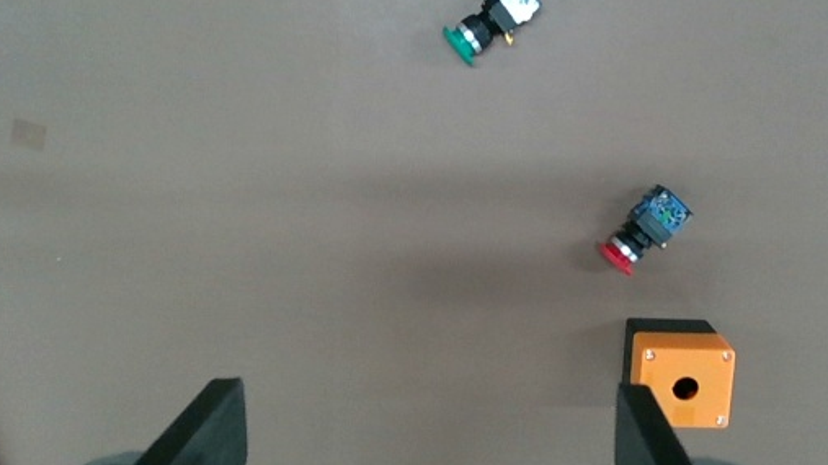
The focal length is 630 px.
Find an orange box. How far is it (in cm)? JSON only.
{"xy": [681, 359], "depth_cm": 51.8}
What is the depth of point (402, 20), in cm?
53.5
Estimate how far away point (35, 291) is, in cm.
58.4
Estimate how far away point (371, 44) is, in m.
0.539
